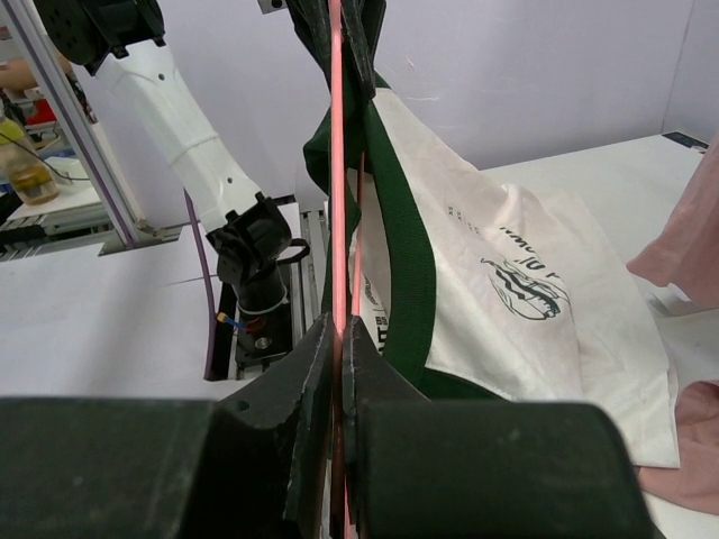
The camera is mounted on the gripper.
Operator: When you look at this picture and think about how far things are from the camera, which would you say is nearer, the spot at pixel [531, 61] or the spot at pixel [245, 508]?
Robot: the spot at pixel [245, 508]
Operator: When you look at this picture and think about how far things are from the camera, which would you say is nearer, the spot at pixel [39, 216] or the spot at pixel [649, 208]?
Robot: the spot at pixel [649, 208]
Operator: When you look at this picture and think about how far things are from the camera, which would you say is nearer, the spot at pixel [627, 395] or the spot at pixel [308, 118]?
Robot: the spot at pixel [627, 395]
